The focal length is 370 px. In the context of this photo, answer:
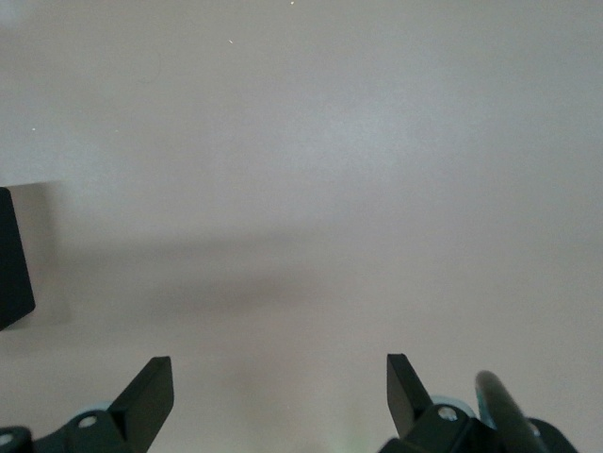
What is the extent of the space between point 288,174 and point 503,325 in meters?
0.468

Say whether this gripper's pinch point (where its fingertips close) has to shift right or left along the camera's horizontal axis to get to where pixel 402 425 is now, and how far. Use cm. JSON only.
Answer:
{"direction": "right", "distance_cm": 4.8}

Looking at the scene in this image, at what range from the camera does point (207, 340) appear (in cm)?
66.2

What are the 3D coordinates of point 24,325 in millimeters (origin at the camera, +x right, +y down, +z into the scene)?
(-513, 178, 662)

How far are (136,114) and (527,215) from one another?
68.6 centimetres

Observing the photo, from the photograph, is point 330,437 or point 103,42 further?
point 330,437

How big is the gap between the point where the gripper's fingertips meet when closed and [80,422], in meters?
0.080

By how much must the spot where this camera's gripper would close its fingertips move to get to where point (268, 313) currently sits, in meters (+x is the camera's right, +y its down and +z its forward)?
(-0.052, 0.094, 0.489)

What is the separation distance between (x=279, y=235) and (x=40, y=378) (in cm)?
52.9

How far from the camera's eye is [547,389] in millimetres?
665

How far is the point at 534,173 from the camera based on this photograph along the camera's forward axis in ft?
2.005

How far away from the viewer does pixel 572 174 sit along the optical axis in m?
0.611

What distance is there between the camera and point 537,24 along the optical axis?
1.899 ft

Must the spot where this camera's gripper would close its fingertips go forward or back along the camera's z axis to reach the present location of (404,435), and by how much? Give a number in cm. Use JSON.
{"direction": "back", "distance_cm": 7.6}

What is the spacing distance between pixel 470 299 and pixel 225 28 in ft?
2.031

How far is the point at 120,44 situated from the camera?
592 mm

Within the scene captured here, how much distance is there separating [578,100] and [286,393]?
0.712m

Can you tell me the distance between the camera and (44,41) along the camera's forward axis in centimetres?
59.3

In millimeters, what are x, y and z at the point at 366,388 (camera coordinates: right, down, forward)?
(115, 296, 671)

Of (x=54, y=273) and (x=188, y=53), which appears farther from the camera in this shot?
(x=54, y=273)

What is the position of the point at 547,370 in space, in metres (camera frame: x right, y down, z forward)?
(0.446, 0.260, 0.660)

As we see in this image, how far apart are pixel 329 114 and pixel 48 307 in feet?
1.996

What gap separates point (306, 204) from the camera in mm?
624

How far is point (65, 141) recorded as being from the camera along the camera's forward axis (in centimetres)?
61.5
